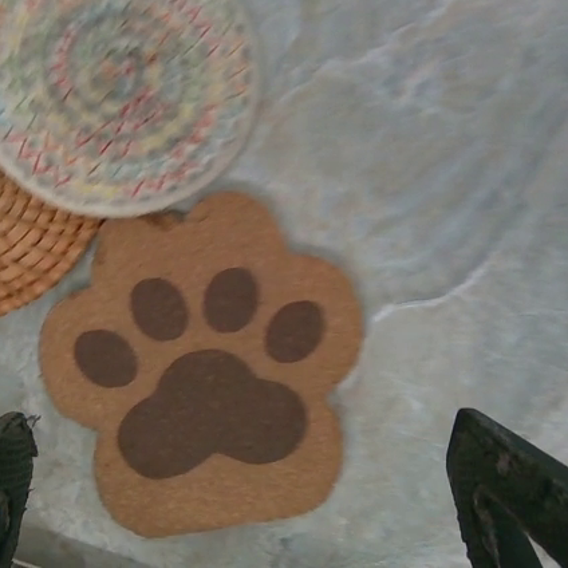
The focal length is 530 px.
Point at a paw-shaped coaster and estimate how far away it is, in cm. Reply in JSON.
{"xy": [205, 369], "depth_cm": 19.1}
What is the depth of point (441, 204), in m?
0.20
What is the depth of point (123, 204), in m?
0.19
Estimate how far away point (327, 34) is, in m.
0.21
